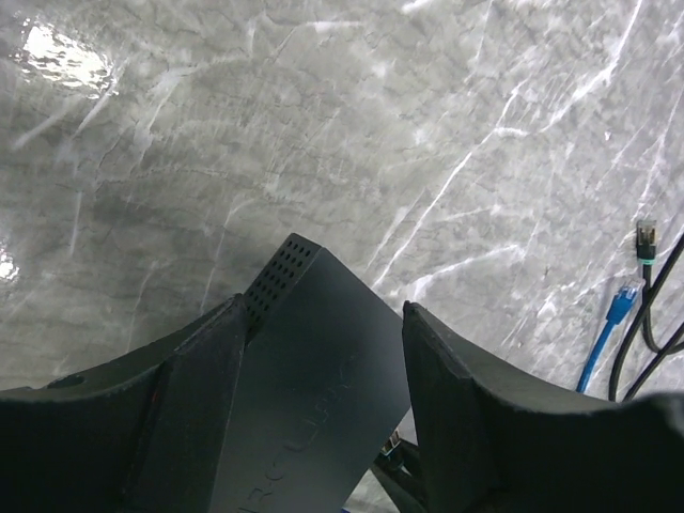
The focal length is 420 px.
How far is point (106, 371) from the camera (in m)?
0.08
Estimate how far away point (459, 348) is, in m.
0.10
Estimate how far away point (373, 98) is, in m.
0.18
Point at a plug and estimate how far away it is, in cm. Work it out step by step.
Location: (644, 227)
Edge pixels: (646, 220), (646, 264)
Span in pixels = 264 − 220 = 44 px
Real span ≈ 3.9 cm
Distance from the camera = focal length × real span / span in pixels = 420 × 3.9 / 44 = 37.2 cm
